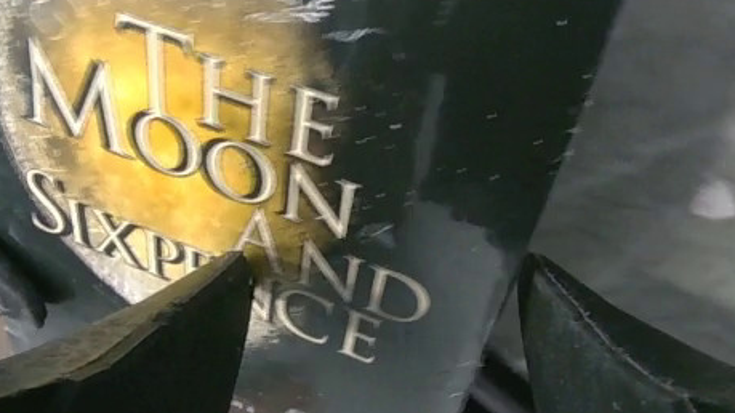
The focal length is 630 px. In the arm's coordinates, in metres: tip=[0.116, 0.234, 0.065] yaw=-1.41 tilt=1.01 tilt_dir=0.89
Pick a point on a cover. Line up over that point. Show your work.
Cover: pixel (301, 40)
Spot straight below the gripper: (383, 268)
Gap right in the image ≈ 0.010 m (measured in the arm's xy plane; from this camera angle, the point appears left of the landing spot)
Gap up in the image ≈ 0.052 m
Image right, in the arm's axes = (cos(yaw), sin(yaw)) = (cos(-1.41), sin(-1.41)) = (0.160, -0.987)
Image up, in the arm's axes = (-sin(yaw), cos(yaw)) = (0.987, 0.160)
Move = gap right × image right + gap up × image up = 0.010 × (0.160, -0.987) + 0.052 × (0.987, 0.160) = (0.053, -0.002) m
Goal = tip + move = (0.116, 0.234) + (0.053, -0.002) = (0.169, 0.232) m
Length of the move = √(0.053² + (-0.002)²) = 0.053 m
Already lined up (within 0.02 m)? 0.053 ≥ 0.02, so no
